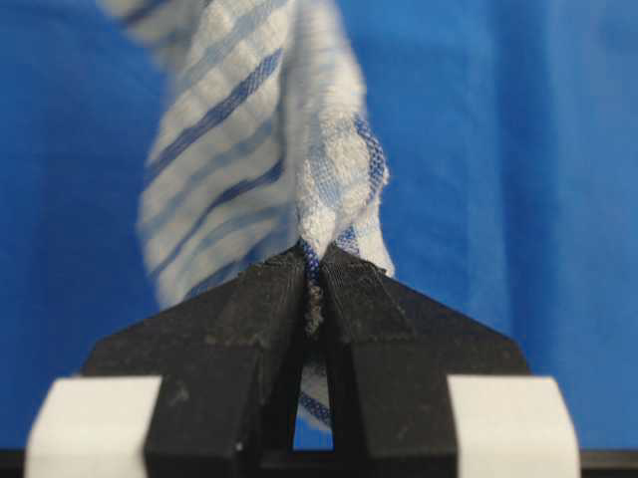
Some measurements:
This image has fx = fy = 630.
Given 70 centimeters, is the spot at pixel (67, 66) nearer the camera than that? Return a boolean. True
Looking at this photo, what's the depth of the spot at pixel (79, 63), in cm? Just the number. 33.7
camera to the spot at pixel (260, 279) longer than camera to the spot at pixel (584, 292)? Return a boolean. False
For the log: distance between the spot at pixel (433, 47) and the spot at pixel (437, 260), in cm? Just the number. 12.1
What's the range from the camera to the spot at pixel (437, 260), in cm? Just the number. 30.6
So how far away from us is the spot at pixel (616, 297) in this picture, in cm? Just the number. 30.5
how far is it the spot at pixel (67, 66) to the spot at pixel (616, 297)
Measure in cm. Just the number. 30.3
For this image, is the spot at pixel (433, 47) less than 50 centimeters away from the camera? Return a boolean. True
